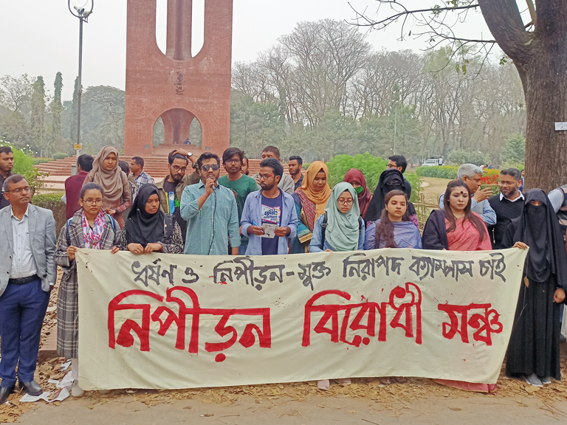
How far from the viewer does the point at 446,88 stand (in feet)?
149

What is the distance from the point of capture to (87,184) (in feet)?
10.9

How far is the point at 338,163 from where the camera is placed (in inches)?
623

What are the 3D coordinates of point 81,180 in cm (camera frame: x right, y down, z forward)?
(-214, -34, 499)

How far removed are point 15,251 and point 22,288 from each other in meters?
0.26

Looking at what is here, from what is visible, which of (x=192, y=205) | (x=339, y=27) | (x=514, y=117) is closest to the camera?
(x=192, y=205)

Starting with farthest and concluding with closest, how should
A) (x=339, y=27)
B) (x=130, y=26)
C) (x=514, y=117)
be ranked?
(x=514, y=117), (x=339, y=27), (x=130, y=26)

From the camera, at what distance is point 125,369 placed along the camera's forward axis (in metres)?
3.32

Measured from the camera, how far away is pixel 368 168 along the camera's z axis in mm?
14110

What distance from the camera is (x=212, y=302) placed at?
3.46 meters

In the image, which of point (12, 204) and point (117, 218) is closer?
point (12, 204)

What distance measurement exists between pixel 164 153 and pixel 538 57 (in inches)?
785

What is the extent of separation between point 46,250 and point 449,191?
3.06 meters

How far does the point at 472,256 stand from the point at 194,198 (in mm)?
2247

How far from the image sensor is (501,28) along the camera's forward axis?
557cm

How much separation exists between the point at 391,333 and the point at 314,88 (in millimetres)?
37244

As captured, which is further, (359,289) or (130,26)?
(130,26)

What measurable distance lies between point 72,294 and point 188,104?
67.7 feet

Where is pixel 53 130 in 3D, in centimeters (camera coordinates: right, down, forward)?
(-2075, -736, 4228)

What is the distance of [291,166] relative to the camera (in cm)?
565

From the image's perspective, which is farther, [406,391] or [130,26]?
[130,26]

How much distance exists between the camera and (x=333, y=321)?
3607 millimetres

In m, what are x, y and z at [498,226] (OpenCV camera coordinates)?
(1.87, 0.13, 4.30)
